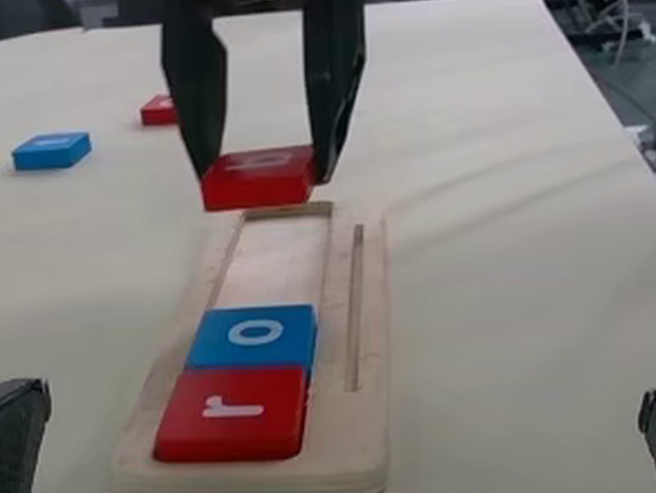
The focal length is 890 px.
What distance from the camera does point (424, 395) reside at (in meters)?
0.212

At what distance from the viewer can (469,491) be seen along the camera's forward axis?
0.579ft

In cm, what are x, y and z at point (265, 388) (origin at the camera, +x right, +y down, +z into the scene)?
(-1.4, 3.3, 19.8)

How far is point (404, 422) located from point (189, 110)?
0.407ft

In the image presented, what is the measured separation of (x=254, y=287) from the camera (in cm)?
25.6

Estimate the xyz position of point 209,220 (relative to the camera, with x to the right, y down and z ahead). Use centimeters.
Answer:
(-4.3, -0.9, 32.0)

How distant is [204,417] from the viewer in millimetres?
189

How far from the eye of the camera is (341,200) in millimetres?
309

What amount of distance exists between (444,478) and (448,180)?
18.2 cm

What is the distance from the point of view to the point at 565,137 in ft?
1.283

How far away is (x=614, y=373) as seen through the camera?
0.214 meters

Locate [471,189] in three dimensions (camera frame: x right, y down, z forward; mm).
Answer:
(53, -20, 336)

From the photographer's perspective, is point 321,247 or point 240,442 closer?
point 240,442

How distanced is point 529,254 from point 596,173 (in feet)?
0.272

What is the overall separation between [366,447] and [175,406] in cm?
4.4

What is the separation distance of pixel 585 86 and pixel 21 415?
41.3 cm

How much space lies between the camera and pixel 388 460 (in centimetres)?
18.1

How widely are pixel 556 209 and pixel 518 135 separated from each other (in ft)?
0.312

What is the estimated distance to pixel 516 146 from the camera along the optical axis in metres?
0.384
